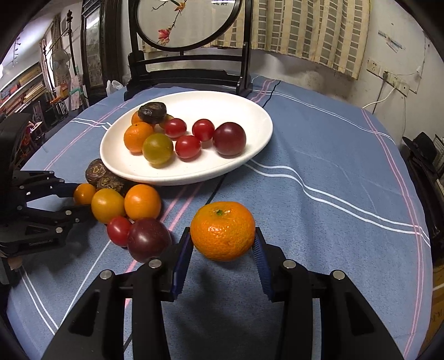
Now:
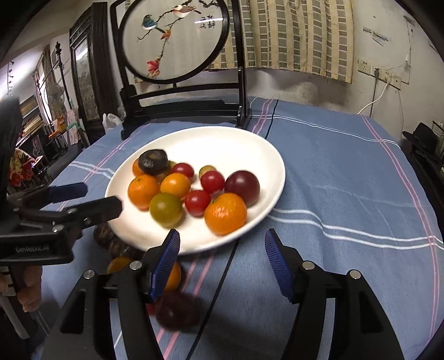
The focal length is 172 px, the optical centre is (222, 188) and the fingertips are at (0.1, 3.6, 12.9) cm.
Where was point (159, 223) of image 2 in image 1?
[150, 161]
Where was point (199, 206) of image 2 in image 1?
[188, 149]
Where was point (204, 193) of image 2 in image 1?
[194, 139]
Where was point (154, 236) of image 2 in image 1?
[144, 171]
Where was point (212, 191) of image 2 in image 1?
[202, 138]
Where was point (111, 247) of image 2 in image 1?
[100, 183]
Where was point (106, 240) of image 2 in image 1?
[97, 178]
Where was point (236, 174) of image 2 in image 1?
[225, 124]
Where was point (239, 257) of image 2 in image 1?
[219, 198]
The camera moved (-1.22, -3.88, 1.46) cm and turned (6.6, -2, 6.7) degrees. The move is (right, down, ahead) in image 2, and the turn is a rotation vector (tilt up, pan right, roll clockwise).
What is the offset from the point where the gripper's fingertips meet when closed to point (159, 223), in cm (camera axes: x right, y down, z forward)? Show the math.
Same point in image 1: (150, 161)
Lens distortion: too large to triangulate
Estimated depth ~ 17.8 cm
Right of the camera ~ -7.0 cm
Down from the camera ~ 3.9 cm
From the fingertips = (right, down, depth) - fingertips = (-7.0, 3.9, 17.8) - (0.1, 3.6, 12.9) = (-7.1, 0.3, 4.9) cm
Would closing now pinch that exact spot? no
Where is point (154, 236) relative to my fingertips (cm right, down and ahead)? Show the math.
Same point in image 1: (144, 171)
Lens distortion: too large to triangulate
Estimated depth ~ 18.1 cm
Right of the camera ~ -7.9 cm
Down from the camera ~ 5.5 cm
From the fingertips = (right, down, depth) - fingertips = (-7.9, 5.5, 18.1) - (0.1, 3.6, 12.9) = (-8.0, 1.9, 5.2) cm
Would closing now pinch that exact spot? no
